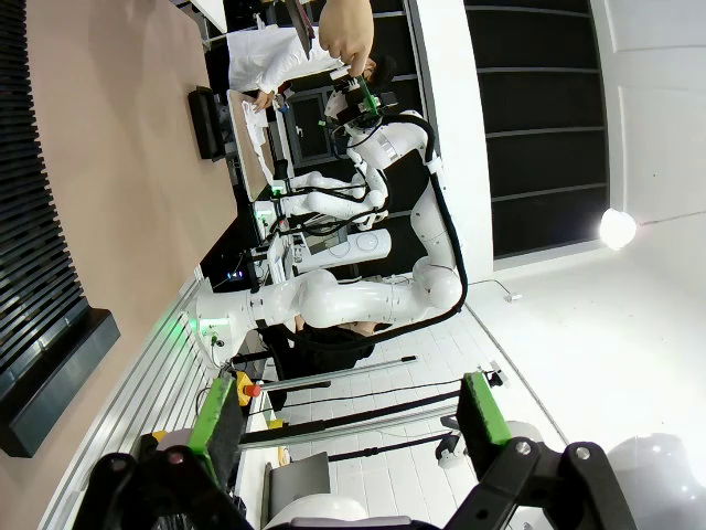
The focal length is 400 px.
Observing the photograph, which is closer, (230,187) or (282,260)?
(230,187)

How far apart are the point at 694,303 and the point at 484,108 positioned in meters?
3.557

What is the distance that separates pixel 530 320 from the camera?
13.484ft

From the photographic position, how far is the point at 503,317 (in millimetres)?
4299

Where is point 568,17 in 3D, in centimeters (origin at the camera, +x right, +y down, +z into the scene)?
(293.4, -344.3, 407.7)

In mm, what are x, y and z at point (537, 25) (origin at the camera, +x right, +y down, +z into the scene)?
(2415, -3192, 4129)

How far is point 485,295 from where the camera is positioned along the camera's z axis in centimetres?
481.9

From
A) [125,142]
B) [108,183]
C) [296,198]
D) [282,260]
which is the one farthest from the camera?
[282,260]

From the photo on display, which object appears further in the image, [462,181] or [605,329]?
[462,181]

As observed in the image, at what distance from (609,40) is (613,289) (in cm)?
339.8

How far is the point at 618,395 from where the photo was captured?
109.84 inches

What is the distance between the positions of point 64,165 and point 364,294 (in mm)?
786

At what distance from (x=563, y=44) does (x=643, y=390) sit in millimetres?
4357

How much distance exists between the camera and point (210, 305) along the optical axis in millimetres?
1022

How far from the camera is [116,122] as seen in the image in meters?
0.469

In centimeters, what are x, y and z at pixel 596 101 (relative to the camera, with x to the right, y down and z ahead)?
(346.3, -241.3, 458.2)

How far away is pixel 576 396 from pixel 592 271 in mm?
2478

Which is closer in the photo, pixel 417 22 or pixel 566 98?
pixel 417 22

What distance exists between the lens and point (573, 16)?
4.072 metres

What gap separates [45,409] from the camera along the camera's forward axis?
0.706ft

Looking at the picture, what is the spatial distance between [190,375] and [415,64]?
4.605 meters

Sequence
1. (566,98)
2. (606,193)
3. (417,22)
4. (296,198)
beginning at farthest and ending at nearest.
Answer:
1. (606,193)
2. (566,98)
3. (417,22)
4. (296,198)

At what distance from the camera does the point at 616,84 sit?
4.242 metres
